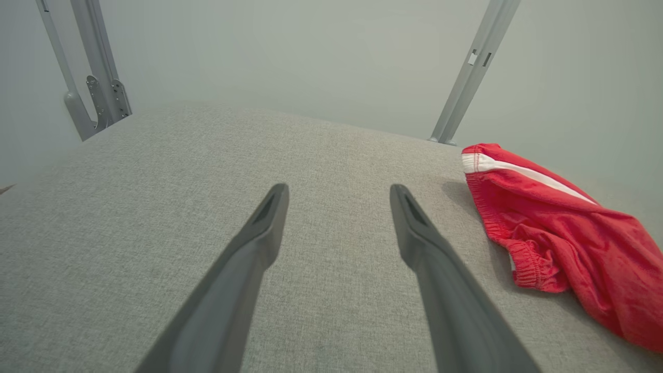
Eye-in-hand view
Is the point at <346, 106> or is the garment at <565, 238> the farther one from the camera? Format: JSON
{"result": "point at <346, 106>"}
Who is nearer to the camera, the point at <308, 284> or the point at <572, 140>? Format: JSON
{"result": "point at <308, 284>"}
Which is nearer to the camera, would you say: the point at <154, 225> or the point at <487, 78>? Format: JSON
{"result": "point at <154, 225>"}
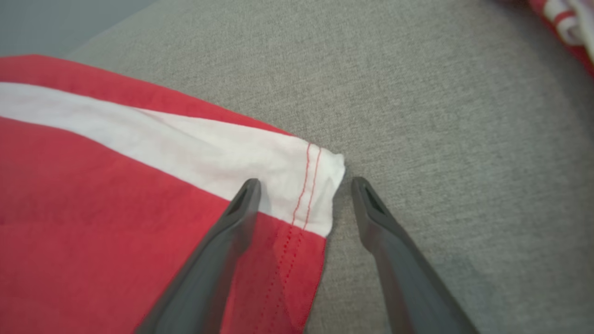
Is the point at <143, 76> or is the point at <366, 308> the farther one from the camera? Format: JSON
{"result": "point at <143, 76>"}
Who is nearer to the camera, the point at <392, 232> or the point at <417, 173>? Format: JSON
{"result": "point at <392, 232>"}
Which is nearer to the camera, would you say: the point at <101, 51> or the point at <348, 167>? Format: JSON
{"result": "point at <348, 167>"}
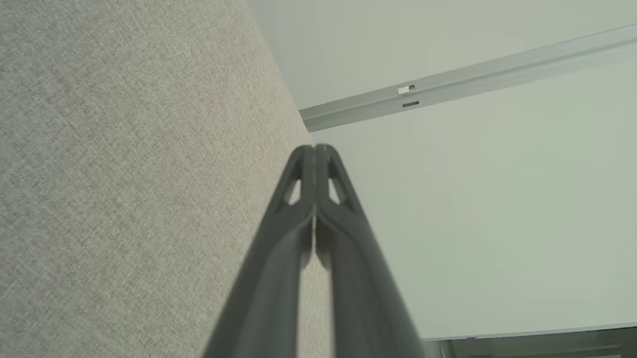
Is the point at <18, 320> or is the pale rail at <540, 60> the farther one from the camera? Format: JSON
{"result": "pale rail at <540, 60>"}
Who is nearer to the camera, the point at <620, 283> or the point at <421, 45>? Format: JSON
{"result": "point at <421, 45>"}
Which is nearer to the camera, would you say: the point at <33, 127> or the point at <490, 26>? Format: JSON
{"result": "point at <33, 127>"}
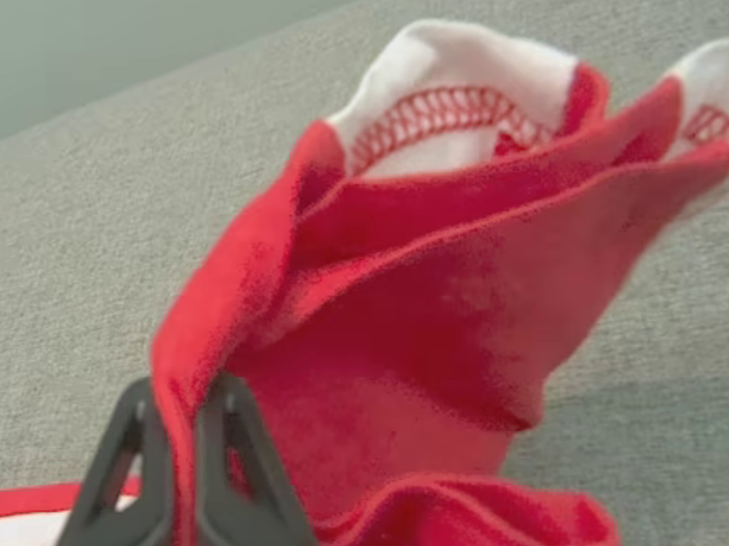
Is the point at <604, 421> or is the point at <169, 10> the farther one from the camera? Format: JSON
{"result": "point at <169, 10>"}
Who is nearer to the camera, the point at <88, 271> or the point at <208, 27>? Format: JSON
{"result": "point at <88, 271>"}
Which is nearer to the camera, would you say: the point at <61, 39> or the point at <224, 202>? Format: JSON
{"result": "point at <224, 202>"}
